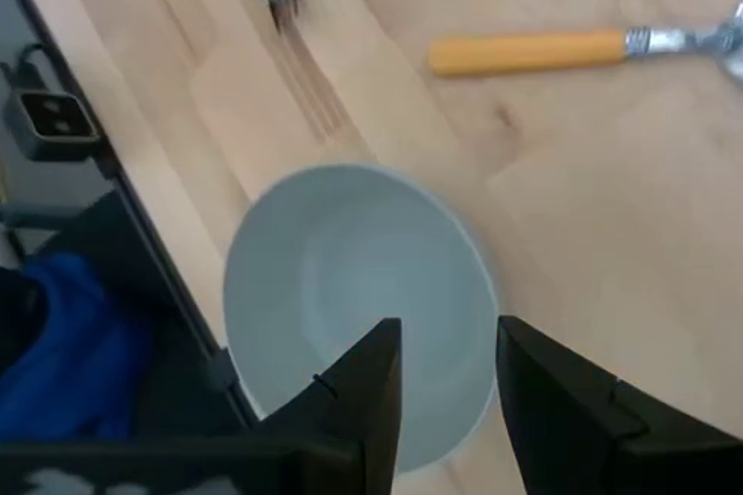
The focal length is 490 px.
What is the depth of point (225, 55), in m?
0.315
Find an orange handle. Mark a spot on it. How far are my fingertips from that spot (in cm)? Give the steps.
Where the fingertips would meet: at (448, 337), depth: about 10.9 cm
Orange handle: at (535, 52), depth: about 23.2 cm
Ahead = object depth - fingertip depth = 23.2 - 10.9 = 12.3 cm
Right of the fingertips: about 5.3 cm
Down from the fingertips: about -11.4 cm
Total distance = sqrt(ahead^2 + right^2 + down^2) = sqrt(12.3^2 + 5.3^2 + (-11.4)^2) = 17.6 cm
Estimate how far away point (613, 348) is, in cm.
24.4
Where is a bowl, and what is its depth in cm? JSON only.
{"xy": [356, 252], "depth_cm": 29.1}
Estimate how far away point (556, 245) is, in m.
0.249
